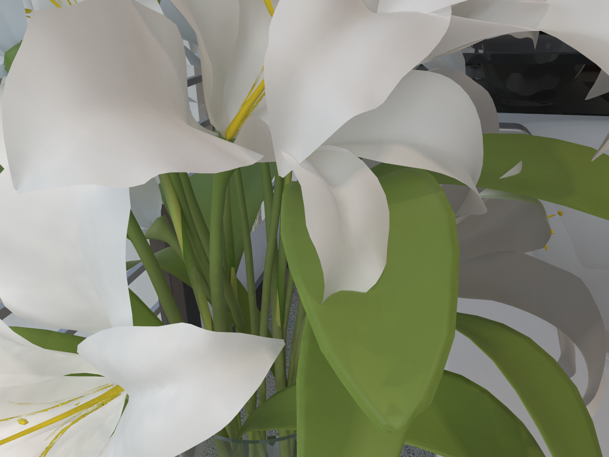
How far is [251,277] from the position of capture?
0.39 meters

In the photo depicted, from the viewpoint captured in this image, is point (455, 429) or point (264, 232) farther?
point (264, 232)

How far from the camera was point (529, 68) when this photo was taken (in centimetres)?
324

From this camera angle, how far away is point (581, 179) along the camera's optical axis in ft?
0.81

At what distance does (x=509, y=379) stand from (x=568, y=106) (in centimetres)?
349

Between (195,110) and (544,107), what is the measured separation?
229 centimetres

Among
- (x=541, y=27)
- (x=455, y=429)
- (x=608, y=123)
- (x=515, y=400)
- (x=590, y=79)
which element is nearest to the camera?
(x=541, y=27)

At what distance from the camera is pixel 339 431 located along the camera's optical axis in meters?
0.20

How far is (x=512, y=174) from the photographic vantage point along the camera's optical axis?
25 centimetres

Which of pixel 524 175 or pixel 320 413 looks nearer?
pixel 320 413

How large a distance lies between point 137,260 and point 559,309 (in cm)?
32

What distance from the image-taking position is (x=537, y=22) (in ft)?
0.60

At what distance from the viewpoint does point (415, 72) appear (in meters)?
0.21

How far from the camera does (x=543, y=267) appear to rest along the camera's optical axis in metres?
0.29

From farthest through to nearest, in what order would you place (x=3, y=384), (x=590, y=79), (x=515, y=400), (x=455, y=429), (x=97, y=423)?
(x=590, y=79) > (x=515, y=400) > (x=455, y=429) > (x=97, y=423) > (x=3, y=384)

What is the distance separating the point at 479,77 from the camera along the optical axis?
3.33m

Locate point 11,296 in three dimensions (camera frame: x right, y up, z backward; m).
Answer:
(-0.12, -0.03, -0.21)

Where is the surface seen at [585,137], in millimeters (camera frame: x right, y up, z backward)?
(1095, 333, -2055)

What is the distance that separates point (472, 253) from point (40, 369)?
0.79ft

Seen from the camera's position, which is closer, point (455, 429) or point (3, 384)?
point (3, 384)

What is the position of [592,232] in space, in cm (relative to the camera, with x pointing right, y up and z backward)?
(112, -4, -204)

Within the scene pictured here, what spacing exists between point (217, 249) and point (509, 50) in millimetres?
3406

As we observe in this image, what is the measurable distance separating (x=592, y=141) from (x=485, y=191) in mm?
2096
